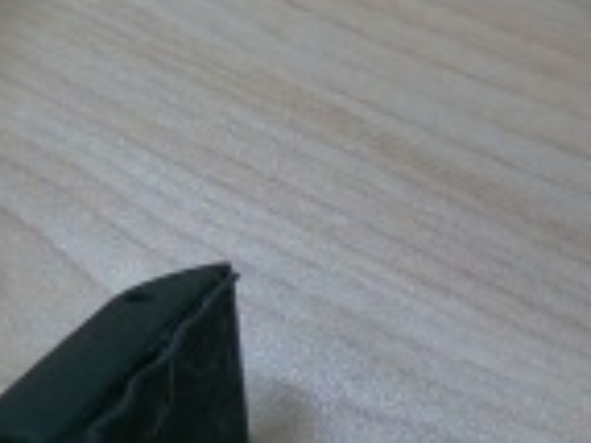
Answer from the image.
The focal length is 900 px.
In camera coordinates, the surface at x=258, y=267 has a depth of 4.6 inches.
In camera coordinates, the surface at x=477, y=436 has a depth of 3.9 inches.
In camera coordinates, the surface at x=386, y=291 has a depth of 4.4 inches.
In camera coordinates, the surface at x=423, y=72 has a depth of 5.0 inches.
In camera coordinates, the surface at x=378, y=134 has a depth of 4.9 inches.
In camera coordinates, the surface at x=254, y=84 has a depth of 5.2 inches.
